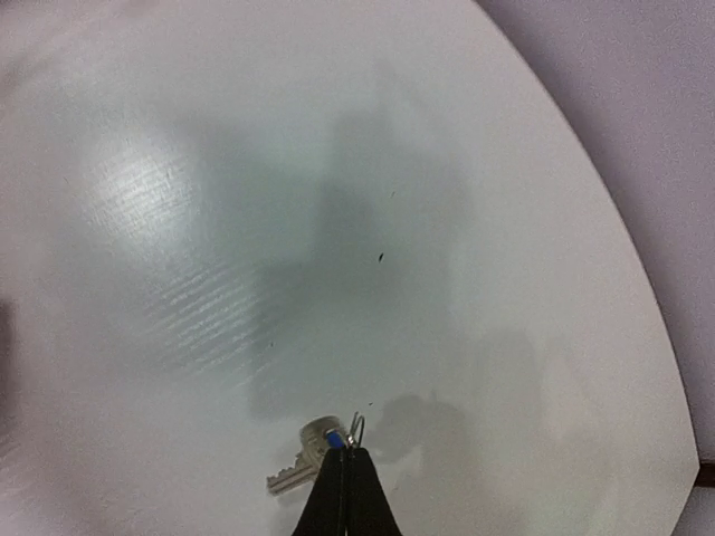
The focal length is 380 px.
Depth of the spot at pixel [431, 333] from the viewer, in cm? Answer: I'd say 22 centimeters.
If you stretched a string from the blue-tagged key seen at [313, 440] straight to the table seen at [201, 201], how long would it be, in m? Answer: 0.14 meters or so.
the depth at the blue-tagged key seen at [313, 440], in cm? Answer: It's about 18 centimeters away.
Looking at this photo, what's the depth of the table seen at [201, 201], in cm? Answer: Maybe 19 centimeters.
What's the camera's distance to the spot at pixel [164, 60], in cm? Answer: Looks like 20 centimeters.
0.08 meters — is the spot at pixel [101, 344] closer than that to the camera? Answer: no
